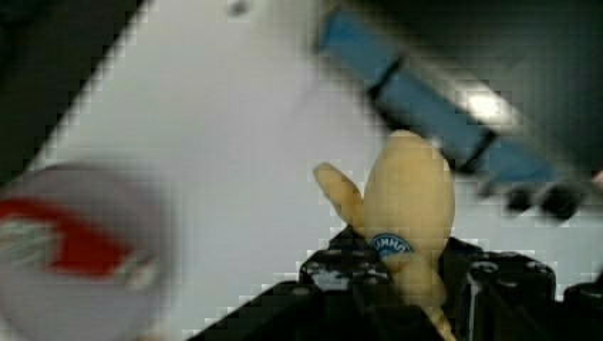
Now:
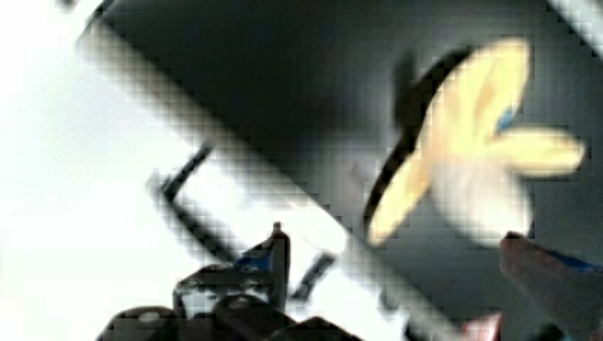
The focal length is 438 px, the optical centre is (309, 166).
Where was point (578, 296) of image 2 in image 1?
on the gripper
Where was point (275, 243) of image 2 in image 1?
on the gripper
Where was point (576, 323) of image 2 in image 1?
on the gripper
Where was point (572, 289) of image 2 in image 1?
on the gripper
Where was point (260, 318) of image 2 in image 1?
on the gripper
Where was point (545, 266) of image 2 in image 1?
on the gripper
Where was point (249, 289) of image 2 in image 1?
on the gripper
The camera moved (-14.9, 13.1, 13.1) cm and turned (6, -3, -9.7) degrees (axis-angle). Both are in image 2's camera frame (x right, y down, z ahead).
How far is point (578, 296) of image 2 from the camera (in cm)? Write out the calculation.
In image 1: it moves with the camera, so can't triangulate
Depth by eye ~ 12.3 cm
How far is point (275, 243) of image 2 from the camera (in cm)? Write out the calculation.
In image 1: it moves with the camera, so can't triangulate
Depth by eye ~ 14.4 cm
